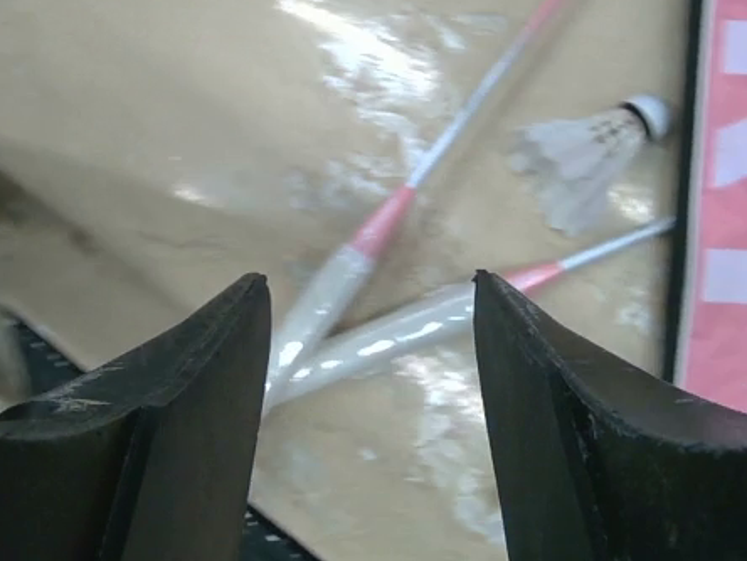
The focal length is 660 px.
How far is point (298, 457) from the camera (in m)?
0.409
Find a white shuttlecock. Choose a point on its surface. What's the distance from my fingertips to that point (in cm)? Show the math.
Where the fingertips would meet: at (370, 287), depth ≈ 14.9 cm
White shuttlecock: at (574, 155), depth ≈ 33.0 cm
Forward = object depth - fingertip depth = 33.0 - 14.9 = 18.1 cm
Right of the fingertips ≈ 10.0 cm
Down from the fingertips ≈ -4.4 cm
Distance = sqrt(forward^2 + right^2 + down^2) = sqrt(18.1^2 + 10.0^2 + (-4.4)^2) = 21.1 cm
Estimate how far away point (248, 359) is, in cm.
11.9
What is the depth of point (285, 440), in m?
0.411
